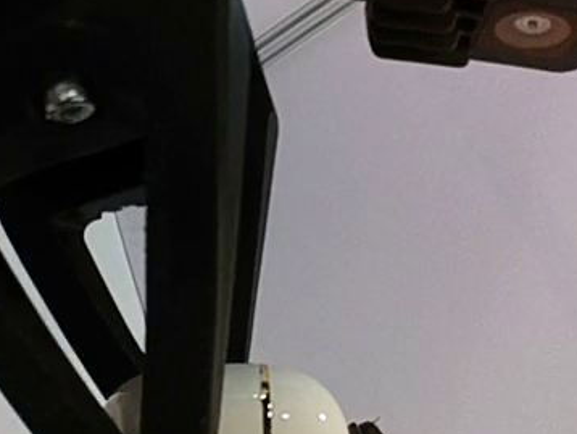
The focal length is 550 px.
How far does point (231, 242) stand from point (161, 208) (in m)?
0.011

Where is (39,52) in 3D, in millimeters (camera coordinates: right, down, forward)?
(-31, -21, 62)

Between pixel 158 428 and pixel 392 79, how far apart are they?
649 mm

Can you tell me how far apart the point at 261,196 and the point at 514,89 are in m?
0.579

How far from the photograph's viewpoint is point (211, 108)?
6.5 cm

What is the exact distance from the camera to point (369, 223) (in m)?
0.640

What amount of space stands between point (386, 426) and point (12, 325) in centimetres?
56.7

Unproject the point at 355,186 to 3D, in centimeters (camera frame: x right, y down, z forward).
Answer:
(8.0, -3.6, 65.7)

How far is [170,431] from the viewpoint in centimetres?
7.0

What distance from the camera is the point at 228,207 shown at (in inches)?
2.74

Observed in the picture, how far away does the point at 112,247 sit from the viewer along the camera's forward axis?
2.461ft

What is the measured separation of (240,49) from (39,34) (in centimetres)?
2.6

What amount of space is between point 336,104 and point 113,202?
608mm

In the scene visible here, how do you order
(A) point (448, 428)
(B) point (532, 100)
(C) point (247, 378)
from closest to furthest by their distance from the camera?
(C) point (247, 378) < (A) point (448, 428) < (B) point (532, 100)

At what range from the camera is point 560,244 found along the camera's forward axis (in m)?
0.544

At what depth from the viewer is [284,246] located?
67.8 cm

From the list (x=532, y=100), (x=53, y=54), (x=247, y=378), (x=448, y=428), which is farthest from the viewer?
(x=532, y=100)

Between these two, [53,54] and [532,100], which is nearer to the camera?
[53,54]

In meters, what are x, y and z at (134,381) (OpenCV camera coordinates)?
(-0.026, 0.029, 0.089)

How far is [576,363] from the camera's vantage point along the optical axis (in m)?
0.509

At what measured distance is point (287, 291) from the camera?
25.99 inches

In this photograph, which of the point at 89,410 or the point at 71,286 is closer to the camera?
the point at 89,410

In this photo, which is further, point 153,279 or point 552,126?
point 552,126
